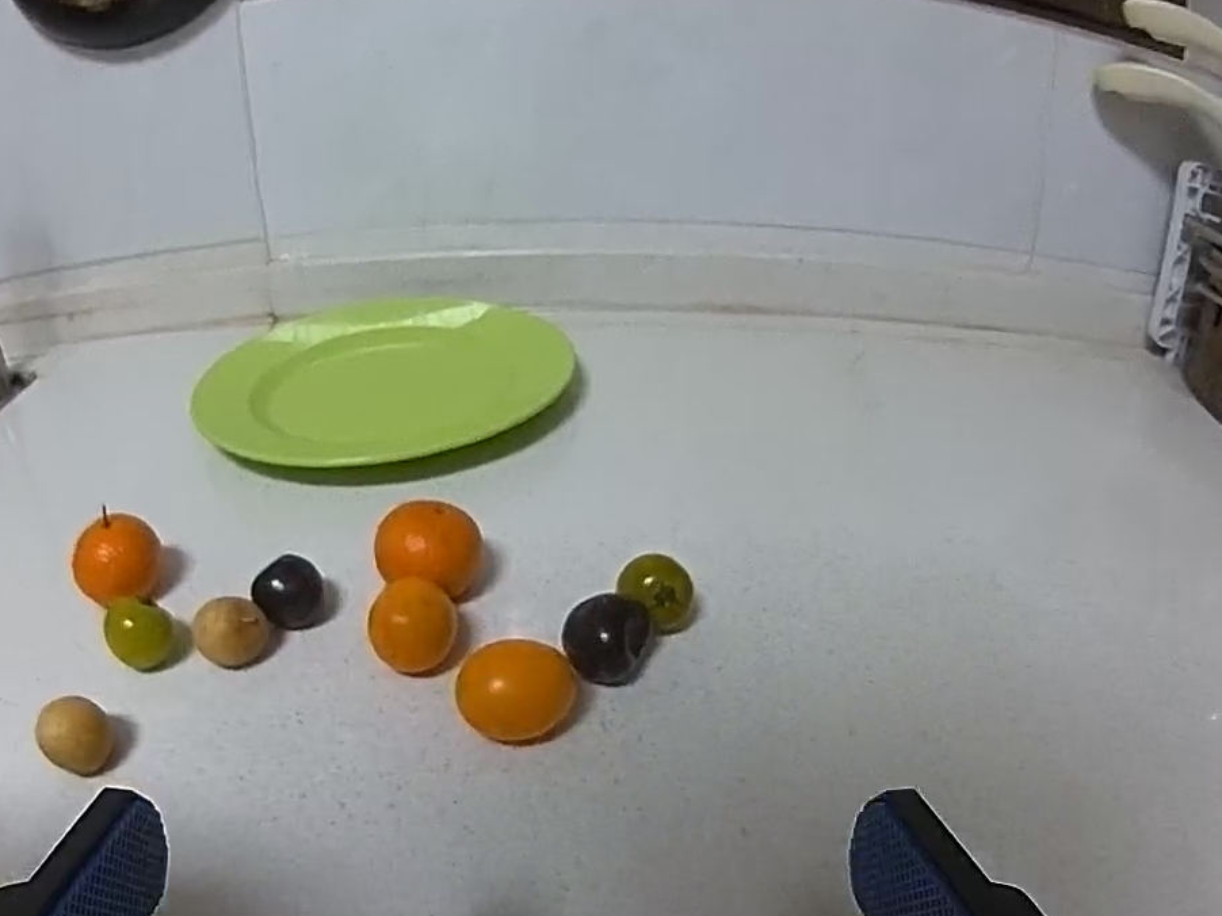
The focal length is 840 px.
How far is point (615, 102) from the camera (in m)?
0.501
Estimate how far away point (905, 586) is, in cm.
31.4
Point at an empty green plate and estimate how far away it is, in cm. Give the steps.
Pixel: (382, 384)
Edges: (193, 424), (573, 348)
Apparent size = sqrt((573 - 193)^2 + (424 - 348)^2) = 388 px
Real size: about 21.5 cm
Depth = focal length * real size / apparent size = 840 * 21.5 / 388 = 46.5 cm
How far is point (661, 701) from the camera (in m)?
0.273
